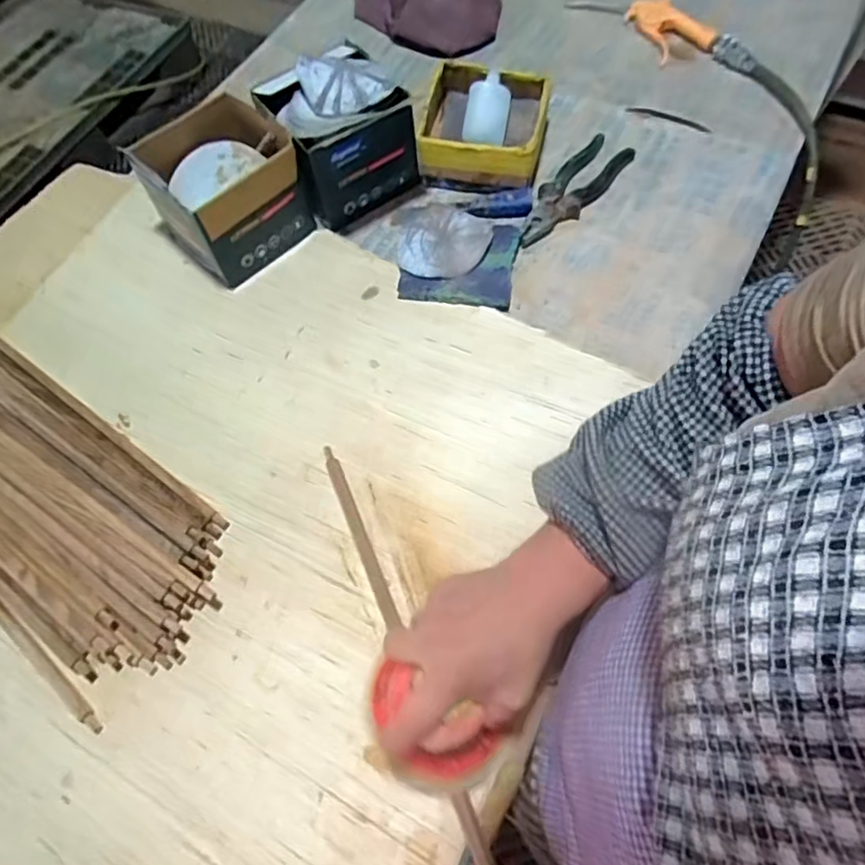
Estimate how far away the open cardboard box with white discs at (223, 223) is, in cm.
67.4
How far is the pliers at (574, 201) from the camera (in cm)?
69.8
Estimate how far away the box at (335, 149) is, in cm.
67.5
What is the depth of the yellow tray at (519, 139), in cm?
72.0
